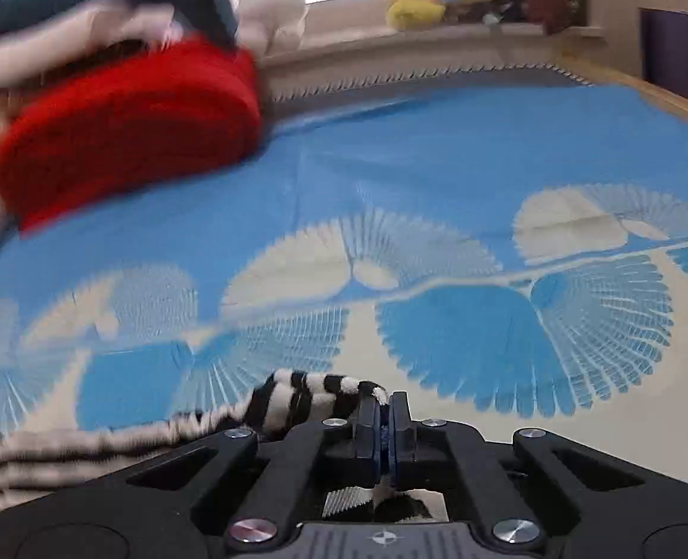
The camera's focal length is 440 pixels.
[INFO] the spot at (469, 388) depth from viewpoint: 0.290m
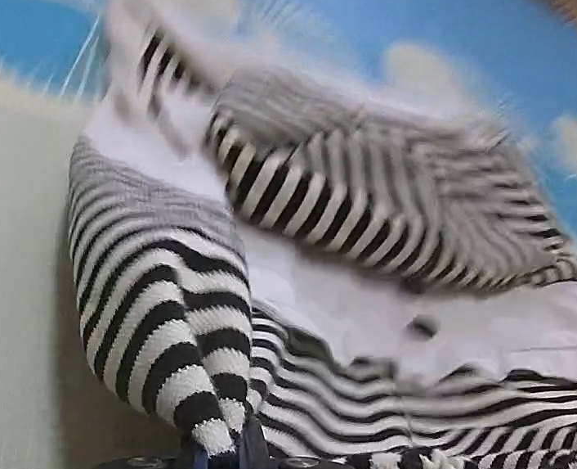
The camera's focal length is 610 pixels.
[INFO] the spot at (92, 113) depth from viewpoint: 0.442m
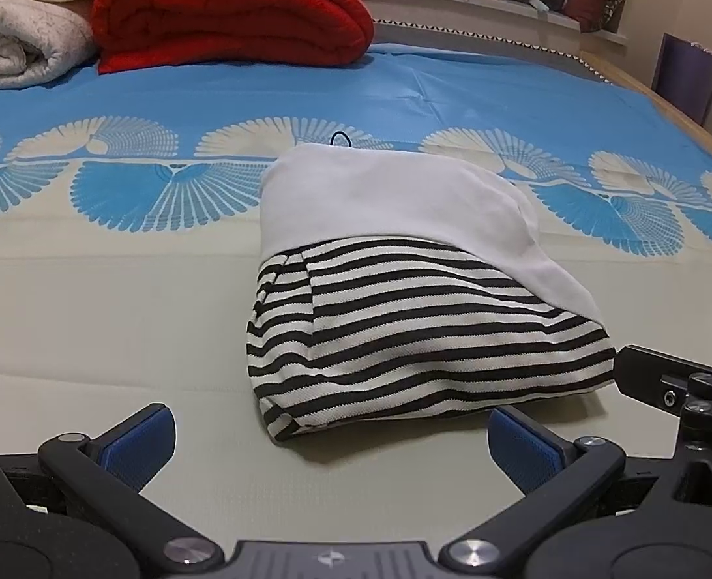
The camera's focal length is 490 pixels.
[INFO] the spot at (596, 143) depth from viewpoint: 0.804m
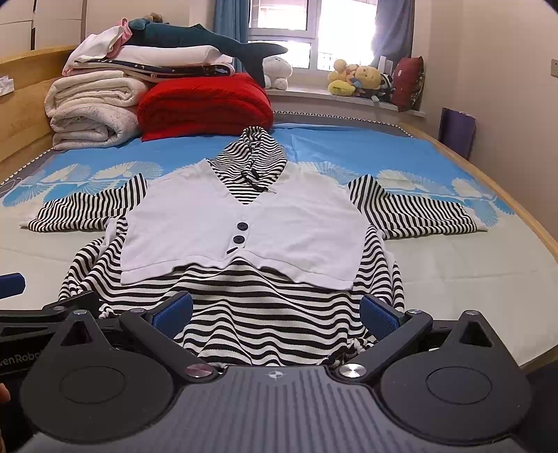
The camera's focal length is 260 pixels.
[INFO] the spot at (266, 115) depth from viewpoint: 0.990m
